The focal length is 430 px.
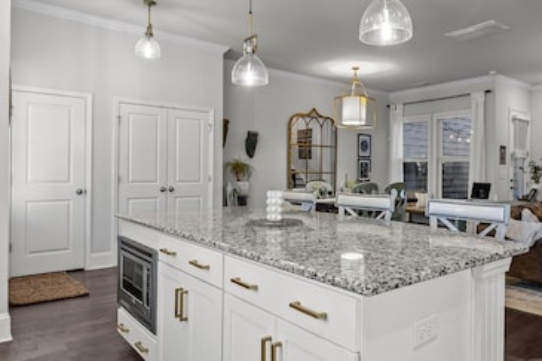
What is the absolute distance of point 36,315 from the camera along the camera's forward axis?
3.66 metres

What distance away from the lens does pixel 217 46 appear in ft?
19.4

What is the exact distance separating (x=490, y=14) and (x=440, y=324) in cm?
424

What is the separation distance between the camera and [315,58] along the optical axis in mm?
6462

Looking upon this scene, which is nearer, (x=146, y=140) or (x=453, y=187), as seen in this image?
(x=146, y=140)

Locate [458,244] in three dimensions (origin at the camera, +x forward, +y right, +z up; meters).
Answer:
(1.70, 0.78, -0.27)

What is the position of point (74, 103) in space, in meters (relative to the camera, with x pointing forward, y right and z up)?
(5.07, -2.12, 0.85)

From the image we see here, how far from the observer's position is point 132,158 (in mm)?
5429

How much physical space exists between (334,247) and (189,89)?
14.8 feet

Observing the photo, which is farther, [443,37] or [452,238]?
[443,37]

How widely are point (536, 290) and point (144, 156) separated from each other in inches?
185

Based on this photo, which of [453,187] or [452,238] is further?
[453,187]

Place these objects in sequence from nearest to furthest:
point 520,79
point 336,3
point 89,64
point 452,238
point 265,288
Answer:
point 265,288 → point 452,238 → point 336,3 → point 89,64 → point 520,79

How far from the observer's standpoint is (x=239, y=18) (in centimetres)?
490

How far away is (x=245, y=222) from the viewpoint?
8.33ft

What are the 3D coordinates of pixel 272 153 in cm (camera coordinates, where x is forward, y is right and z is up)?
(728, 7, 45)

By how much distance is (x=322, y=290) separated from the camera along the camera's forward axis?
1263mm

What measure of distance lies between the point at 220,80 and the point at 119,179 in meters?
1.85

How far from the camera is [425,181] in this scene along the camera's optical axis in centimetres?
829

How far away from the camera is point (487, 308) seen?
58.6 inches

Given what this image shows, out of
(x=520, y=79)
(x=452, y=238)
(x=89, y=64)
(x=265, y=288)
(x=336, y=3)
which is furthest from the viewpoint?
(x=520, y=79)

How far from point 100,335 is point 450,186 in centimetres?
675

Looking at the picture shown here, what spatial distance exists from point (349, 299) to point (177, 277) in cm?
125
